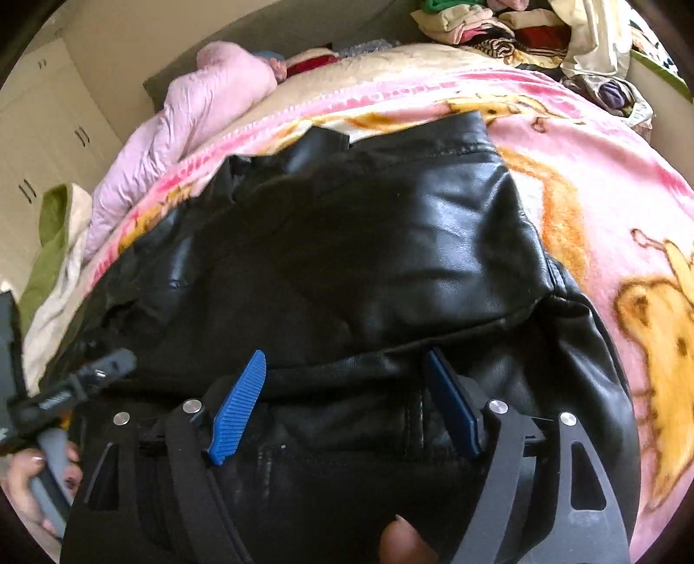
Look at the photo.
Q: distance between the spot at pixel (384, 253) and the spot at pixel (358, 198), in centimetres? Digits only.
4.1

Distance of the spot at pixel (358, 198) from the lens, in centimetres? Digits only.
14.8

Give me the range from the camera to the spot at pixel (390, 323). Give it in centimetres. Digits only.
11.5

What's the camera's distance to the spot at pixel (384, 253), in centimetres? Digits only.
12.9

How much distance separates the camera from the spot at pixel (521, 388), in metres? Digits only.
0.093

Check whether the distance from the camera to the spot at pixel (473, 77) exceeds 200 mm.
Yes

